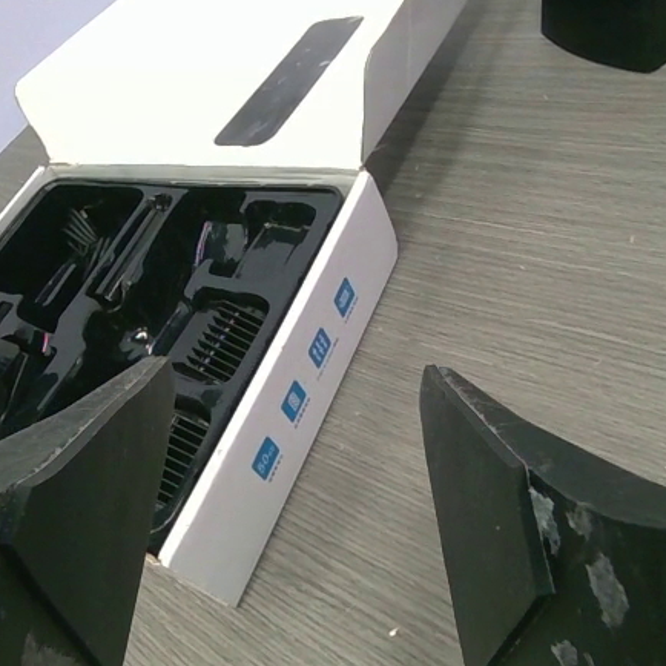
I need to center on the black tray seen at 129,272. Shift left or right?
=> left
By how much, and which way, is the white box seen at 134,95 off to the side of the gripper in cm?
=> left by 12.1
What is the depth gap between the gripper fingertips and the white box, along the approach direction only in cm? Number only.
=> 35.3
